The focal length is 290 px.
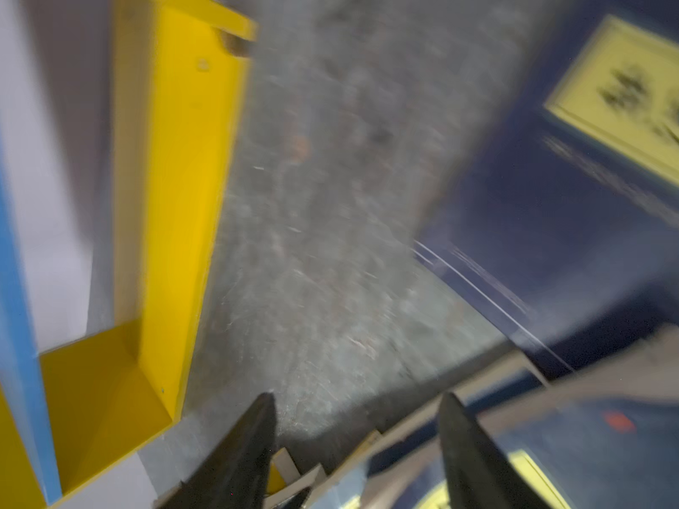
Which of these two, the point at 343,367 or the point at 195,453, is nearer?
the point at 343,367

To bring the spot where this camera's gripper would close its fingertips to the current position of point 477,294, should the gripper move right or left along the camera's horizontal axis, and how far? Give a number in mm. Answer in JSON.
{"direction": "right", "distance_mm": 69}

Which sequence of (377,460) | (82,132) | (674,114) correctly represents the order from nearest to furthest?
(674,114), (377,460), (82,132)

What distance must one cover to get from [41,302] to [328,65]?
75.1 centimetres

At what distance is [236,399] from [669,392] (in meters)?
0.345

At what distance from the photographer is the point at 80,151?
0.440 metres

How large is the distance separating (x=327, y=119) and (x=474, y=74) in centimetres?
8.7

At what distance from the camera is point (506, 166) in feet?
0.413

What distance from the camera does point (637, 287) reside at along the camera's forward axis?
0.351 feet

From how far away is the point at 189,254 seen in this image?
0.989 feet

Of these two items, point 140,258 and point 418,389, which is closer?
point 418,389

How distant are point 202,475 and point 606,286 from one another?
0.152 meters

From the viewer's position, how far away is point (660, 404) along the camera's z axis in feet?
0.327

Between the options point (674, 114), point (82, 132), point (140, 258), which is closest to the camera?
point (674, 114)

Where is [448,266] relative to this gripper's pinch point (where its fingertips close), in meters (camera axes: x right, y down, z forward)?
(0.056, -0.042, 0.058)

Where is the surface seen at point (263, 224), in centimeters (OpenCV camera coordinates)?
(-6.1, -2.4, 23.5)

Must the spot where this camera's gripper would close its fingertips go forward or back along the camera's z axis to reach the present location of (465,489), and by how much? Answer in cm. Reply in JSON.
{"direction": "back", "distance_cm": 1.9}

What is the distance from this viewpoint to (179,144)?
0.874 feet

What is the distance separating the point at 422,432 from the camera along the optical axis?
166mm

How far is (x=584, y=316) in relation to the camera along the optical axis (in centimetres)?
12.2

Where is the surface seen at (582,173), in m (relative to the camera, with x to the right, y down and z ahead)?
(0.098, -0.031, 0.109)

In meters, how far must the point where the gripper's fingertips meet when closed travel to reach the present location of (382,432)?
0.141

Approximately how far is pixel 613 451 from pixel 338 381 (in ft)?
0.529

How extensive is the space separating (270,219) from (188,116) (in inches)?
4.55

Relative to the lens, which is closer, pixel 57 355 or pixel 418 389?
pixel 418 389

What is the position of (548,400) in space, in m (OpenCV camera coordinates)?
(0.095, 0.062, 0.127)

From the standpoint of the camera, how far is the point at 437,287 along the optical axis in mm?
161
